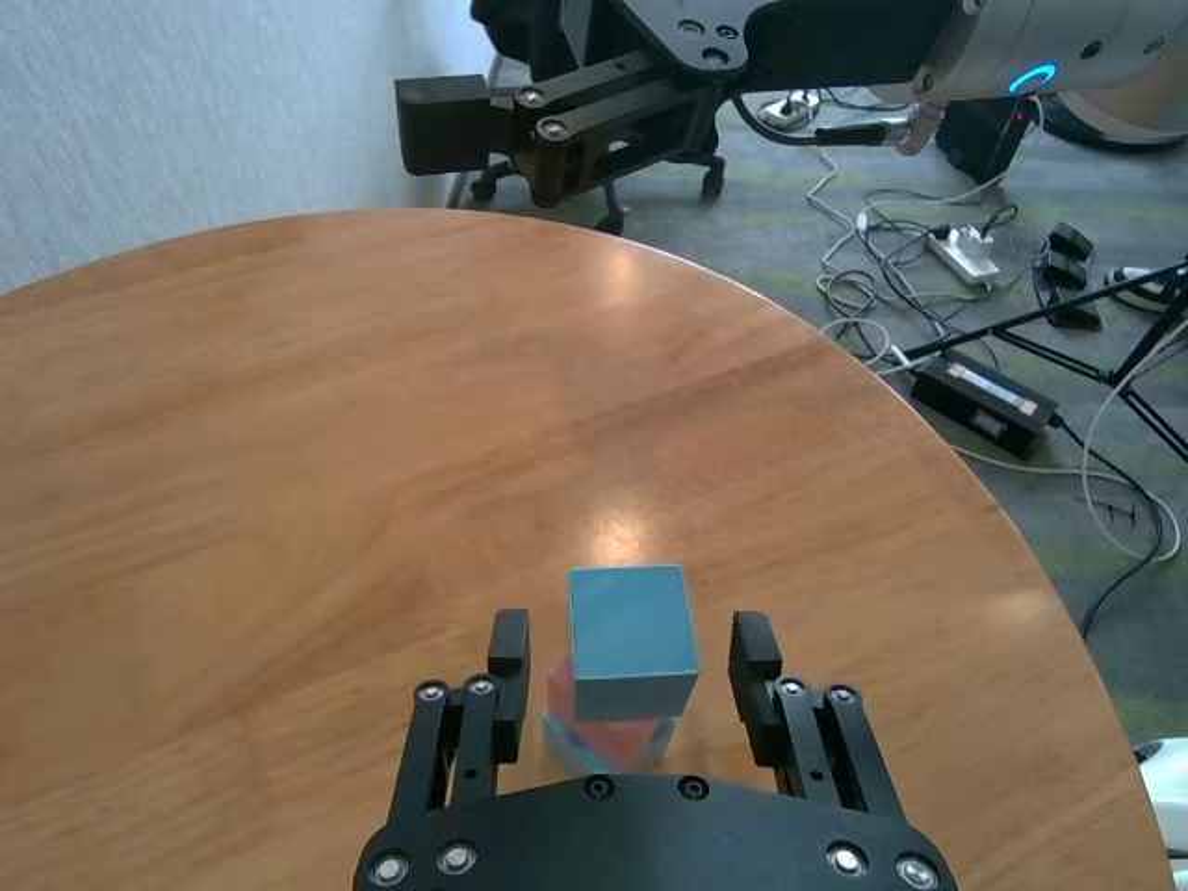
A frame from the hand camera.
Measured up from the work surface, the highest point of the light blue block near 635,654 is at 9.4 centimetres.
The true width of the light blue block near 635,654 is 2.9 centimetres.
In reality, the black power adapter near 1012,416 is 12.0 centimetres wide.
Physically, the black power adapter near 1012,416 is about 22.5 centimetres in length.
